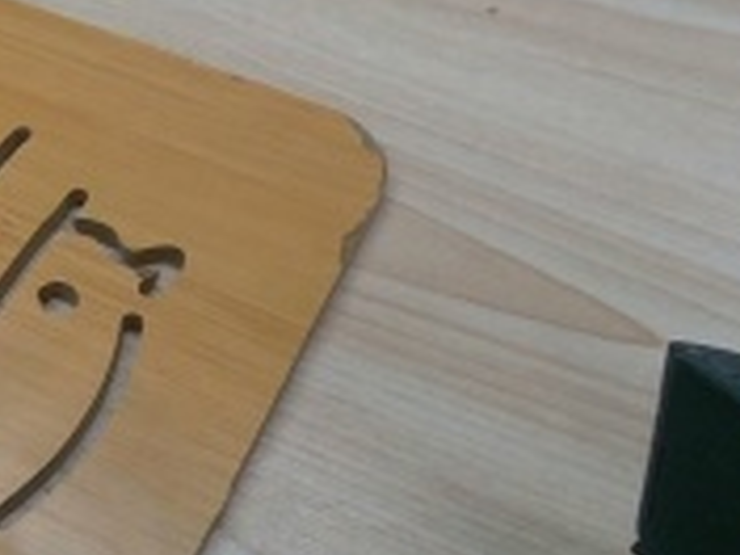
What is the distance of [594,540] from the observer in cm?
12.4

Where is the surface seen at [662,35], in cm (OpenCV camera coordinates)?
(5.4, -4.6, 18.8)

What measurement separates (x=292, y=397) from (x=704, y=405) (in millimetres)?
57

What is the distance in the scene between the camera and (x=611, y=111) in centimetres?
17.3

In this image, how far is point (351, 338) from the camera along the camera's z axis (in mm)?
136

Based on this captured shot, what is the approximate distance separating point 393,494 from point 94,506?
40 mm

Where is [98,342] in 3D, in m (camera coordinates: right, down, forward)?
(-0.039, 0.009, 0.127)

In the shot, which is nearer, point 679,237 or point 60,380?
point 60,380

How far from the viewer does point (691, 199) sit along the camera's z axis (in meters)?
0.16

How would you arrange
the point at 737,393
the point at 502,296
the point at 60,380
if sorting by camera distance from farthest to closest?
the point at 502,296, the point at 60,380, the point at 737,393

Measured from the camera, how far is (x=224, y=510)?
0.12 metres

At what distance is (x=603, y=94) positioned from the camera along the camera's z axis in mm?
176

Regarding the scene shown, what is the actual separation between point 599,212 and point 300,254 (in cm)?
5.1

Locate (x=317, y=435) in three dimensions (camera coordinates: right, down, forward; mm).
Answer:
(-8, 22, 126)

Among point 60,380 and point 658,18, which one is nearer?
point 60,380

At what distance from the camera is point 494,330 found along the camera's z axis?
0.14 meters

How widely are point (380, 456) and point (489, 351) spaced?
0.03 meters

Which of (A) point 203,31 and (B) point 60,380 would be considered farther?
(A) point 203,31

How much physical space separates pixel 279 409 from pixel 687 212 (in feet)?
0.26

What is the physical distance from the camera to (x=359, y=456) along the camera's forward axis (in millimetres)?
125

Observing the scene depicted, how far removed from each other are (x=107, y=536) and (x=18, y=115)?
7.6 centimetres

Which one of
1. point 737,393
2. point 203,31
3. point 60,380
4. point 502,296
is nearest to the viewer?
point 737,393

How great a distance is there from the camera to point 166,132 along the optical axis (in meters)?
0.15
